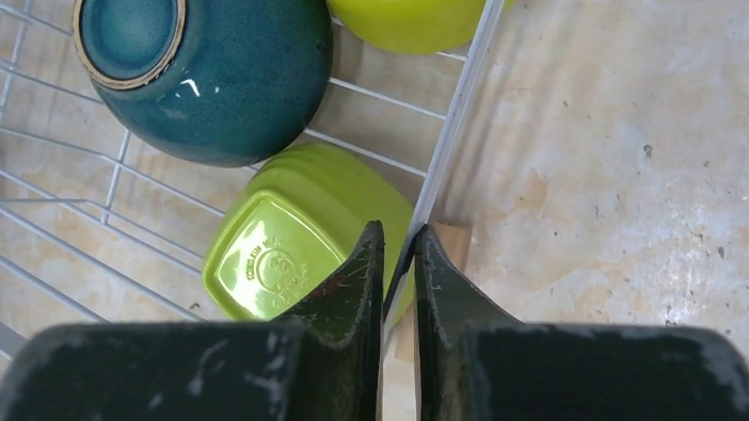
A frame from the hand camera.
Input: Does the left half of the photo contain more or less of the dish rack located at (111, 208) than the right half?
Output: more
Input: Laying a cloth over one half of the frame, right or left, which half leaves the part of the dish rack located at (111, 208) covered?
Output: left
